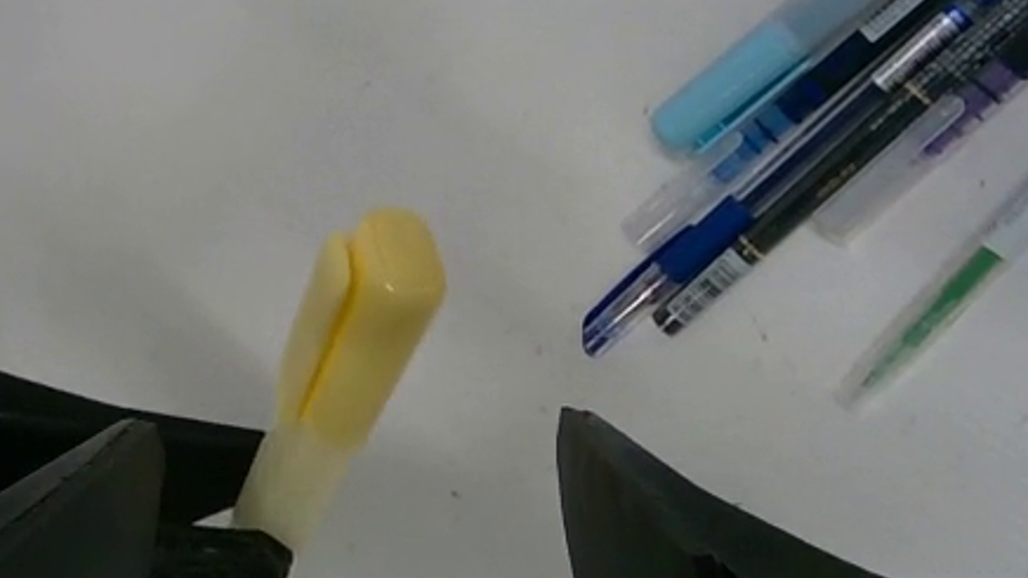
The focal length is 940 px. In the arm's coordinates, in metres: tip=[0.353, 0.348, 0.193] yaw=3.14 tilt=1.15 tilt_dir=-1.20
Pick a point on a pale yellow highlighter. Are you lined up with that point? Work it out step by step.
Pale yellow highlighter: pixel (373, 296)
Where the gripper would land, going straight down: (731, 433)
Gap right in the image ≈ 0.005 m (measured in the arm's xy plane; from this camera angle, the point appears left of the landing spot)
Gap up in the image ≈ 0.021 m
Image right, in the arm's axes = (cos(yaw), sin(yaw)) = (cos(3.14), sin(3.14)) = (-1.000, 0.002)
Image up, in the arm's axes = (-sin(yaw), cos(yaw)) = (-0.002, -1.000)
Move = gap right × image right + gap up × image up = 0.005 × (-1.000, 0.002) + 0.021 × (-0.002, -1.000) = (-0.005, -0.021) m
Goal = tip + move = (0.353, 0.348) + (-0.005, -0.021) = (0.348, 0.327) m
Distance to move = √((-0.005)² + (-0.021)²) = 0.022 m
Lined up (within 0.02 m)? 0.022 ≥ 0.02, so no
